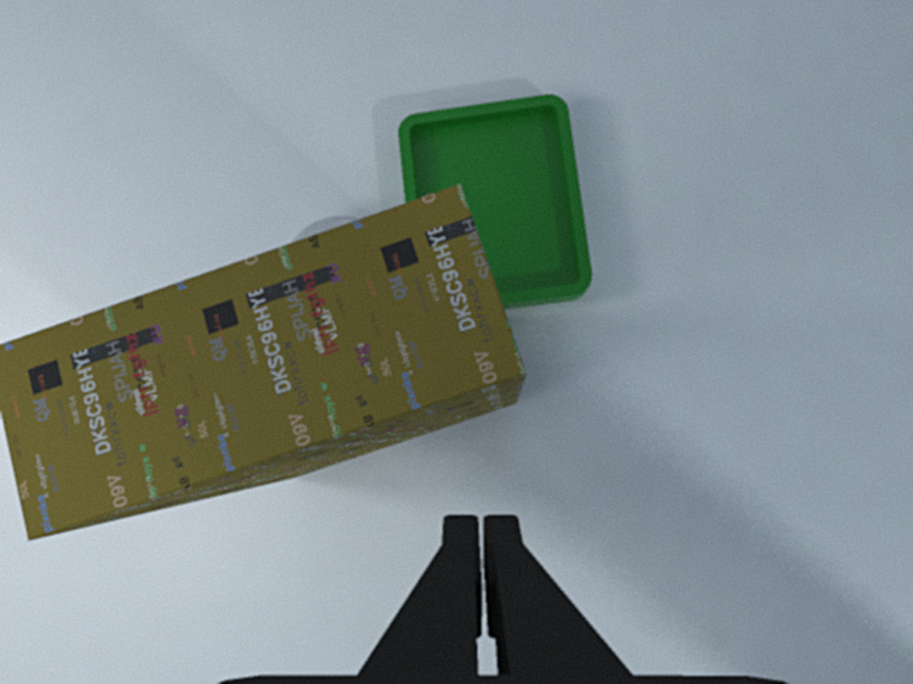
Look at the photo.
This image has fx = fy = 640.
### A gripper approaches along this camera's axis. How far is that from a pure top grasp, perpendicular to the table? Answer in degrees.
9°

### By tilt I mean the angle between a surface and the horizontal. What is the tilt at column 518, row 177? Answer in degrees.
0°

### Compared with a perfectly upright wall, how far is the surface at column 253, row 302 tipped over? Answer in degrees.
90°

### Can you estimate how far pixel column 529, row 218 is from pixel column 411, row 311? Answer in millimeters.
280mm

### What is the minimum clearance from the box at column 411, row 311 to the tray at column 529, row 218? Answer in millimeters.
4mm

